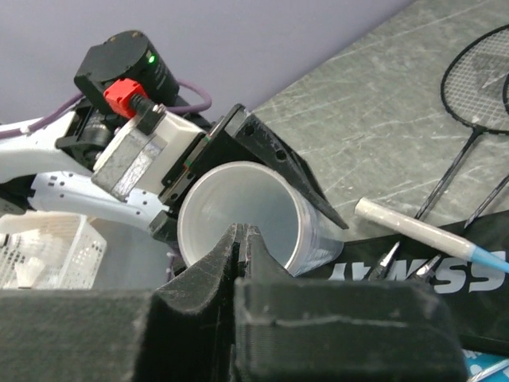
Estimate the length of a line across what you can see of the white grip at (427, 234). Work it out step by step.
Actual size ~ 15.8 cm
Edge pixels: (356, 206), (471, 252)
Size in pixels = sqrt((471 - 356)**2 + (252 - 206)**2) = 124 px
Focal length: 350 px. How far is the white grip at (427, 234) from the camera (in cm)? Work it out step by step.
Depth = focal length * actual size / size in pixels = 350 * 15.8 / 124 = 44.6 cm
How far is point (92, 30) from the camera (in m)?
0.60
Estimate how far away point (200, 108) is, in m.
0.32
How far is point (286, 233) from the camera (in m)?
0.20
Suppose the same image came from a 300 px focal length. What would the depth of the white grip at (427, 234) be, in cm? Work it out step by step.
Depth = focal length * actual size / size in pixels = 300 * 15.8 / 124 = 38.2 cm
